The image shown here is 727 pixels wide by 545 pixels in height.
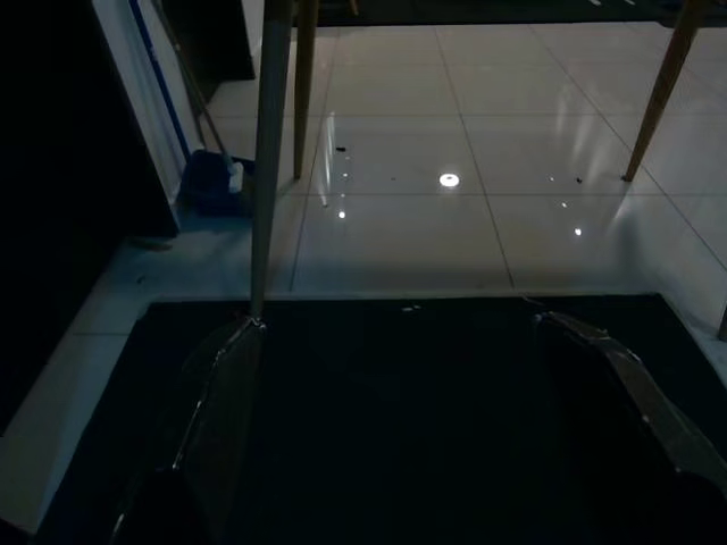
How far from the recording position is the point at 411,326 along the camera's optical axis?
108.8 cm

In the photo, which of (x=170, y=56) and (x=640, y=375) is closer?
(x=640, y=375)

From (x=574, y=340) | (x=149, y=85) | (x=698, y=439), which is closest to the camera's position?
(x=698, y=439)

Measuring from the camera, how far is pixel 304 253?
50.70 inches

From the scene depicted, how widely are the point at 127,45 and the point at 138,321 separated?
654mm

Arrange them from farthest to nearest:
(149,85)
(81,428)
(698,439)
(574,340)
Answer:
(149,85), (81,428), (574,340), (698,439)

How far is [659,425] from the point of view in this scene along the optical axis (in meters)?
0.070

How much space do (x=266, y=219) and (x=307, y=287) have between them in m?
0.277

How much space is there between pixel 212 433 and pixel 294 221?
1337mm

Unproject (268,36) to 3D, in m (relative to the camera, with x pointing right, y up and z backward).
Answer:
(-0.162, 0.377, -0.759)

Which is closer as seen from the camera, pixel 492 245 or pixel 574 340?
pixel 574 340

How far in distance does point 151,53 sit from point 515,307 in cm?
110.7

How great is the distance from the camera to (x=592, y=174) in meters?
1.529

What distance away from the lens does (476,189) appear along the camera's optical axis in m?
1.483

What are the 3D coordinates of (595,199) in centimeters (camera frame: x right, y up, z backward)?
(69.8, 21.3, -143.1)

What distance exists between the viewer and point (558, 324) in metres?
0.101

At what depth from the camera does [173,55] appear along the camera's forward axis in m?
1.318

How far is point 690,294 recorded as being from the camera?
3.744ft

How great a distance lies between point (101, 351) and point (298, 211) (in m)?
0.647

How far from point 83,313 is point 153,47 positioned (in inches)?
27.70

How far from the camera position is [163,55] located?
4.110ft

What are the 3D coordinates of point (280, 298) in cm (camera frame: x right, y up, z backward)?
(-22.1, -7.3, -116.7)
